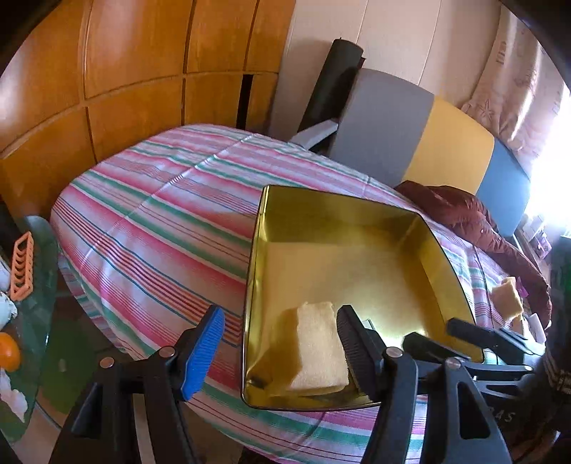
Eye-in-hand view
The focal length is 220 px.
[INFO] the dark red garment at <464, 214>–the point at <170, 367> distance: 570mm
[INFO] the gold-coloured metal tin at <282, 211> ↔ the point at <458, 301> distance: 291mm
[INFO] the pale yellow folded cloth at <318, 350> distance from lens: 150mm
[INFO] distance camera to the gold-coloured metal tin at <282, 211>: 324mm
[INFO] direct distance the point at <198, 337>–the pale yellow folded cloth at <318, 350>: 99mm
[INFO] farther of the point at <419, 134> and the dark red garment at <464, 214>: The point at <419, 134>
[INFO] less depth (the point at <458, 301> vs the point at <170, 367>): The point at <170, 367>
